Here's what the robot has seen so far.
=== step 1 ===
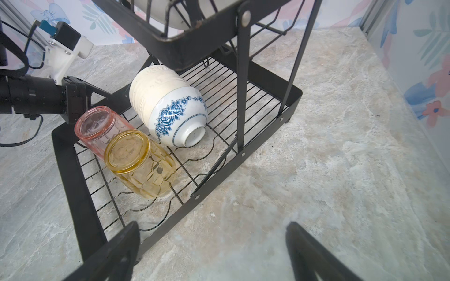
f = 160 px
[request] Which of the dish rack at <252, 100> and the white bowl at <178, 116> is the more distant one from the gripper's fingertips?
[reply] the dish rack
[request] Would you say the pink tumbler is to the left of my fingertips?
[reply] yep
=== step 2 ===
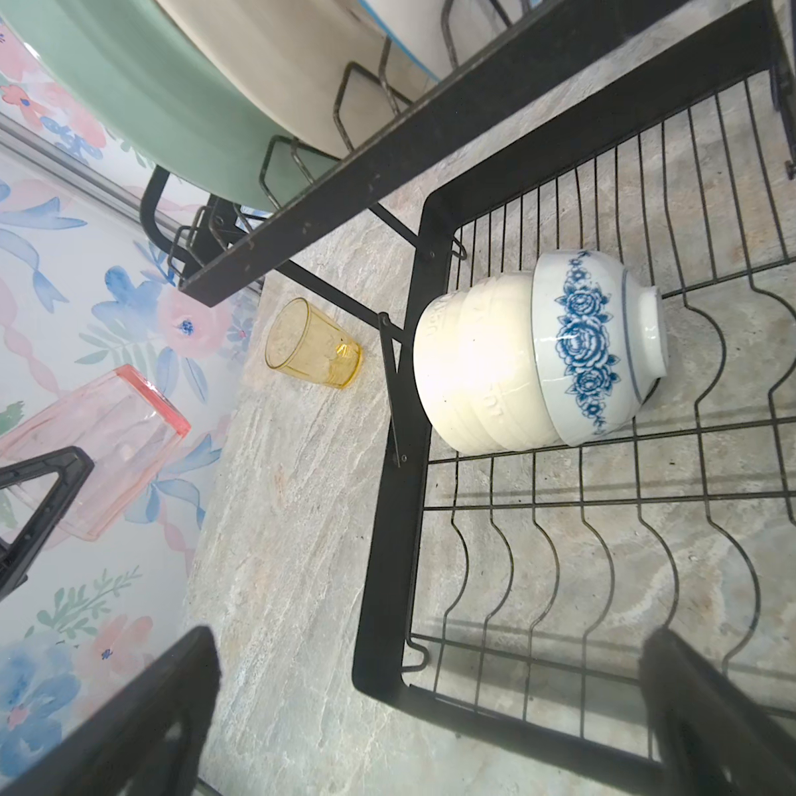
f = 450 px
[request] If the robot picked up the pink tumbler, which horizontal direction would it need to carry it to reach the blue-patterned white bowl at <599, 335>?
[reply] right
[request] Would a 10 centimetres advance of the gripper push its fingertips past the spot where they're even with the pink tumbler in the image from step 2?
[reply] nope
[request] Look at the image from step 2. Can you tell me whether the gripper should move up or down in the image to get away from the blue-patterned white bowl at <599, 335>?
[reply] down
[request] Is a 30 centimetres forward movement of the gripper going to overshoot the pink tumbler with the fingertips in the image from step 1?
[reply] yep
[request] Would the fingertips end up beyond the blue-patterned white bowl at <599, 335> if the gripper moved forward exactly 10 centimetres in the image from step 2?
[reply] nope
